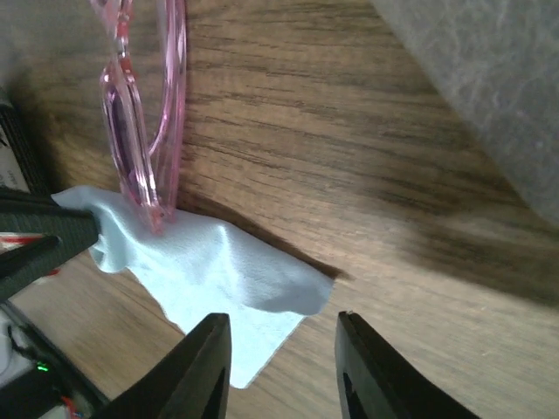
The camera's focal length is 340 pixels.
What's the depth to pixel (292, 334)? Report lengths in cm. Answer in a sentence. The distance between the camera and pixel (292, 334) comes out to 15.2 cm.
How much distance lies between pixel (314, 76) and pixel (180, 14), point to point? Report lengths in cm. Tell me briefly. The 3D distance between pixel (314, 76) and pixel (180, 14) comes to 6.3 cm.
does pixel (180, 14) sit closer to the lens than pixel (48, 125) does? Yes.
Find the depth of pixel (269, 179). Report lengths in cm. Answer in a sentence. Relative to the camera, pixel (269, 179) sits at a depth of 13.1 cm.
